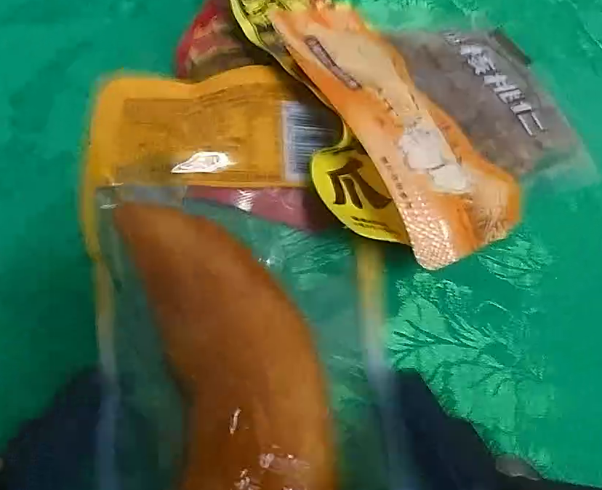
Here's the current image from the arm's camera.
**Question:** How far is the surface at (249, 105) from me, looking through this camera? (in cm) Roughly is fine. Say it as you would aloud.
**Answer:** Fifteen centimetres.

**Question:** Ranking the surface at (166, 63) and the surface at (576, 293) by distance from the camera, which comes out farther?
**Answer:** The surface at (166, 63).

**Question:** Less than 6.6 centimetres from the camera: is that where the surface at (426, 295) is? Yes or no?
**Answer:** No.

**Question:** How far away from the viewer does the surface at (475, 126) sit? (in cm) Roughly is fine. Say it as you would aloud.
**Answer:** Fifteen centimetres.

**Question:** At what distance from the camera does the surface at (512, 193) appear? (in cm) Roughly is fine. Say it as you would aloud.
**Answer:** Fourteen centimetres.

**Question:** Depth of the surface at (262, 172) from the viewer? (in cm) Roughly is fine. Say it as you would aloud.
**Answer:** Fourteen centimetres.

